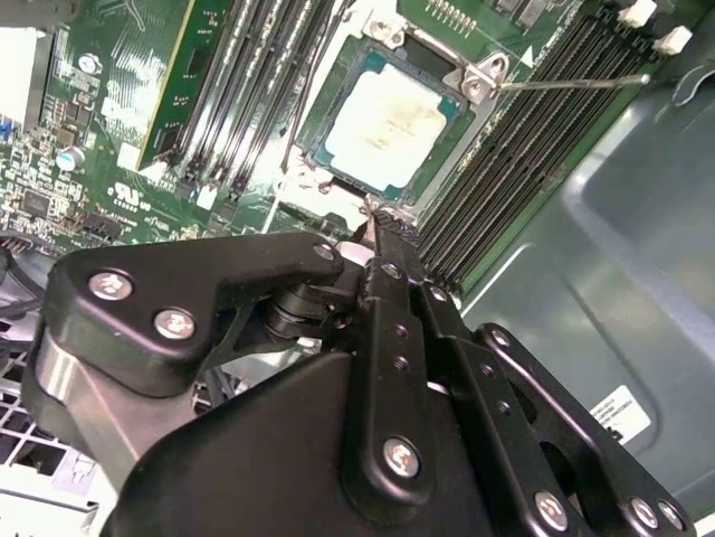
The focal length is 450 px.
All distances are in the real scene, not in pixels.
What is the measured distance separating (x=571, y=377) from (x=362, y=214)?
0.115m

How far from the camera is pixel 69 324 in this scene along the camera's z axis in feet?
0.208

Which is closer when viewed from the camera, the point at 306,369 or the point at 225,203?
the point at 306,369

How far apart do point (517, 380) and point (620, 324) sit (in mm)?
78

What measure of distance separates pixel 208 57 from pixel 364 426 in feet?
0.535

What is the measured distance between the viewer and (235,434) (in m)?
0.061

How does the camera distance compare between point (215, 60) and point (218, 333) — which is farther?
point (215, 60)

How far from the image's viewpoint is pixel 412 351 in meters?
0.088

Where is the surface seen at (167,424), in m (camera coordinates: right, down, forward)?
(-0.028, 0.023, 0.065)

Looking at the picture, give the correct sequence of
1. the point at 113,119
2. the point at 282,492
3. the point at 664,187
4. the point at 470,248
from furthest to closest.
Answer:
the point at 470,248, the point at 113,119, the point at 664,187, the point at 282,492

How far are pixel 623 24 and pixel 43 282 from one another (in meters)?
0.308

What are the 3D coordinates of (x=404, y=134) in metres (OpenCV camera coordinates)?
(0.022, -0.058, 0.194)

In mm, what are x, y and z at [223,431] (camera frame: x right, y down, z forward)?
(-18, 23, 61)

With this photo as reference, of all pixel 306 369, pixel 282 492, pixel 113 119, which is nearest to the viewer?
pixel 282 492

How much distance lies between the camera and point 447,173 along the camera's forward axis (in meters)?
0.211

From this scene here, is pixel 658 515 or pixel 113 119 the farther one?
pixel 113 119

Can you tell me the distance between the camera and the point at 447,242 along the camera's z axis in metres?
0.232

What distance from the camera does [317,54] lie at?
0.181 metres

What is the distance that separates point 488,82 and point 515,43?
0.018 metres

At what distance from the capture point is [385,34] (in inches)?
6.88

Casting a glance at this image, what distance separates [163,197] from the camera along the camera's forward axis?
216 millimetres

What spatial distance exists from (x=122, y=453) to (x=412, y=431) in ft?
0.136

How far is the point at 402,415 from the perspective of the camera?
0.070 meters
